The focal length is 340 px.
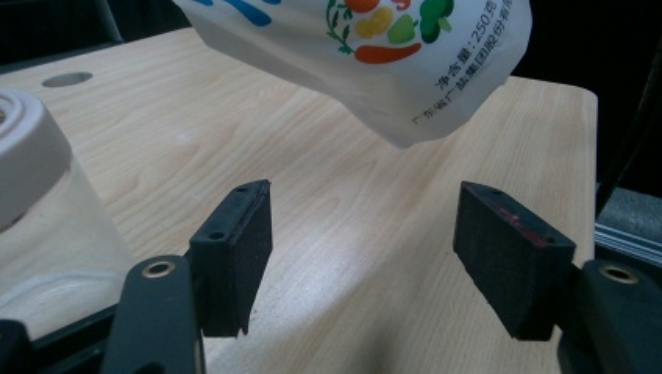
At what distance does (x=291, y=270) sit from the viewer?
0.548ft

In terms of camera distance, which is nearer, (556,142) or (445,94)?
(445,94)

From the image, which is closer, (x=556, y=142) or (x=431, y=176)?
(x=431, y=176)

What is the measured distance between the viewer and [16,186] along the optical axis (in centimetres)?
8.4

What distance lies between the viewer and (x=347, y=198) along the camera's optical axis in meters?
0.210

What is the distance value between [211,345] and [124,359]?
0.331ft

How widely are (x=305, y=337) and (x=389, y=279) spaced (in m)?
0.048

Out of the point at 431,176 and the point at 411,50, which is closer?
the point at 411,50

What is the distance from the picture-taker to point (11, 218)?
8.3 cm

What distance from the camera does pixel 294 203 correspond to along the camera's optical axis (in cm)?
20.7

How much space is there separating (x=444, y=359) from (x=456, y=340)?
1.0 centimetres

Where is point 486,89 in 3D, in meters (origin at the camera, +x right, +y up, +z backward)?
(0.062, 0.039, -0.135)

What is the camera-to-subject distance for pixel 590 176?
0.224m

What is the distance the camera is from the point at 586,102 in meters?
0.315

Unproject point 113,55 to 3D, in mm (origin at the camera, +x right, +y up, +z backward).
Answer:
(-296, 180, -456)

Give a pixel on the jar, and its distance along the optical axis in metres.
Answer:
(39, 203), 0.091 metres

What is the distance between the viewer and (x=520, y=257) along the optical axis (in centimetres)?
7.3

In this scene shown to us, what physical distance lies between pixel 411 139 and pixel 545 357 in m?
0.102
